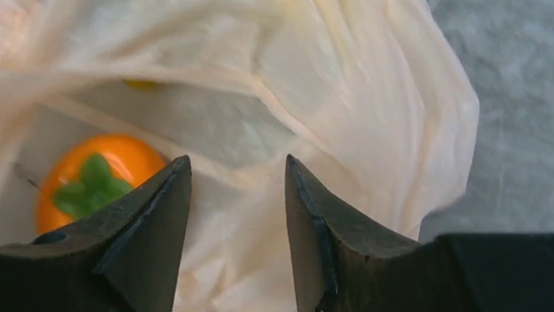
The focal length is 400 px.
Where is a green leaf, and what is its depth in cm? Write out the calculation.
Location: (95, 171)
Opposite edges: (87, 187), (104, 159)
Span in the image = sqrt((104 - 87)**2 + (187 - 159)**2) = 33 px
Actual span ~ 2.0 cm
Distance from the camera = focal length * actual span / span in the image = 400 * 2.0 / 33 = 24.2 cm
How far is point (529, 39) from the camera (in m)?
0.263
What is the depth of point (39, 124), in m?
0.284
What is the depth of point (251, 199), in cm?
27.2
